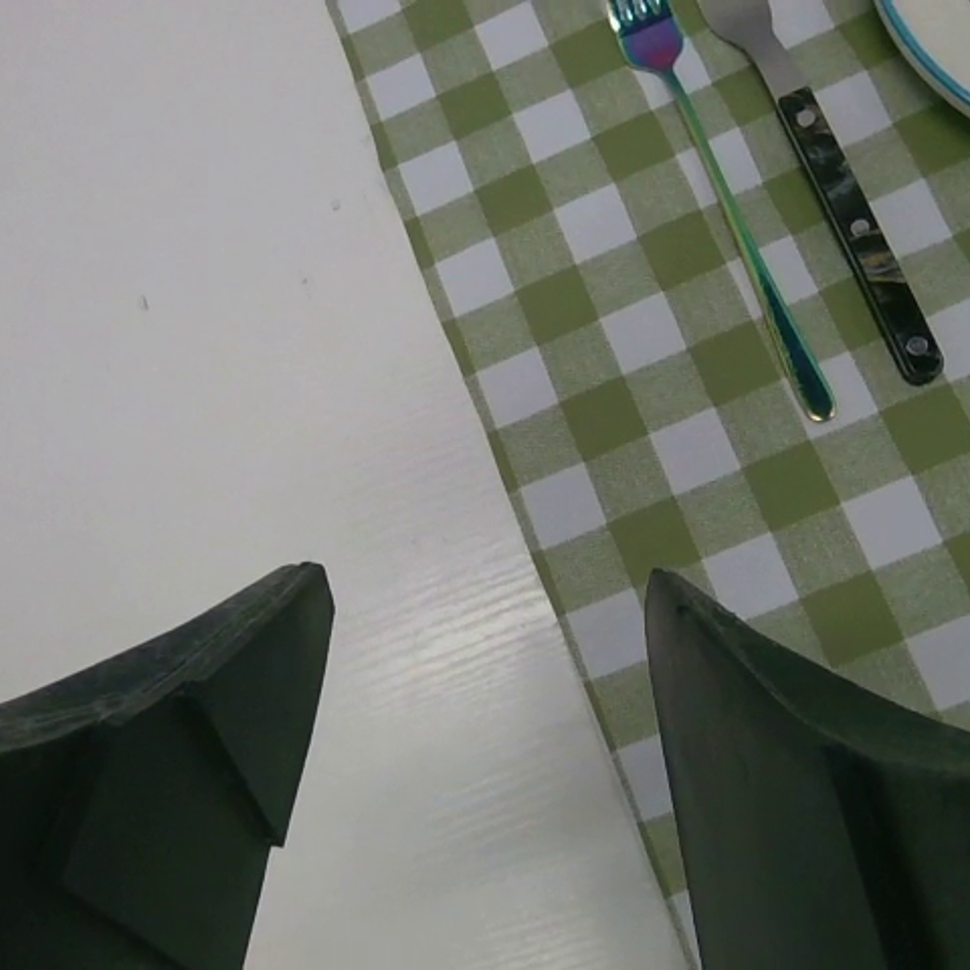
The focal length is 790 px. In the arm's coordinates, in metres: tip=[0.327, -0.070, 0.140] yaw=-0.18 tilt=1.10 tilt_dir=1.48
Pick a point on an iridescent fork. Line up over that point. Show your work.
Iridescent fork: at (649, 35)
Where the gripper would land: (566, 615)
Gap right in the image ≈ 0.035 m
Gap up in the image ≈ 0.225 m
Image right, in the arm's axes = (cos(yaw), sin(yaw)) = (cos(-0.18), sin(-0.18)) = (0.984, -0.179)
Image up, in the arm's axes = (-sin(yaw), cos(yaw)) = (0.179, 0.984)
Move = gap right · image right + gap up · image up = 0.035 · (0.984, -0.179) + 0.225 · (0.179, 0.984) = (0.075, 0.215) m
Target = tip + move = (0.327, -0.070) + (0.075, 0.215) = (0.402, 0.145) m
Distance to move = √(0.075² + 0.215²) = 0.228 m
Lined up already (within 0.02 m)? 0.228 ≥ 0.02, so no
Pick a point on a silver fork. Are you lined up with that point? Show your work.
Silver fork: at (884, 281)
Where the gripper would land: (566, 615)
Gap right in the image ≈ 0.111 m
Gap up in the image ≈ 0.111 m
Image right, in the arm's axes = (cos(yaw), sin(yaw)) = (cos(-0.18), sin(-0.18)) = (0.984, -0.179)
Image up, in the arm's axes = (-sin(yaw), cos(yaw)) = (0.179, 0.984)
Move = gap right · image right + gap up · image up = 0.111 · (0.984, -0.179) + 0.111 · (0.179, 0.984) = (0.129, 0.089) m
Target = tip + move = (0.327, -0.070) + (0.129, 0.089) = (0.456, 0.019) m
Distance to move = √(0.129² + 0.089²) = 0.157 m
Lined up (within 0.02 m)? 0.157 ≥ 0.02, so no
